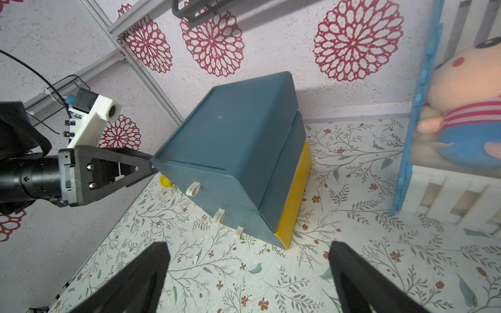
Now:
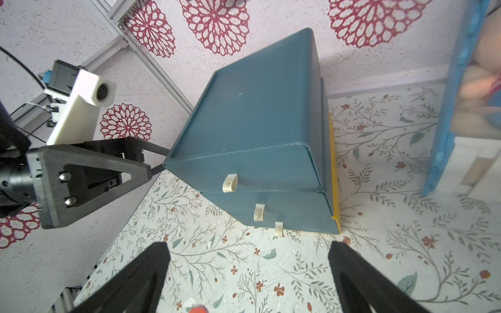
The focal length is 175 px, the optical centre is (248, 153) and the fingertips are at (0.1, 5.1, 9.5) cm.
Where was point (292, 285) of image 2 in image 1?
[276, 299]
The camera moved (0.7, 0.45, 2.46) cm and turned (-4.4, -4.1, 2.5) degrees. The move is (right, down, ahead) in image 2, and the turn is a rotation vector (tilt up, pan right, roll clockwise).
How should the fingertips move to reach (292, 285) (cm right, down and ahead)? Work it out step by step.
Same point in image 1: (276, 299)
Lens distortion: small
Corrected for the turn = (276, 299) rotated by (4.4, 4.1, -2.5) degrees = (293, 278)
Shift in y = 278 − 285 = -7 px, too small to triangulate
Estimated depth ≈ 28.0 cm
Right of the camera ≈ 7.1 cm
Down from the camera ≈ 19.7 cm
Offset = (right, down, depth) − fingertips = (7.1, 19.7, 28.0) − (0.1, 5.1, 9.5) = (7.0, 14.6, 18.5) cm
Would the fingertips close on that exact spot? no
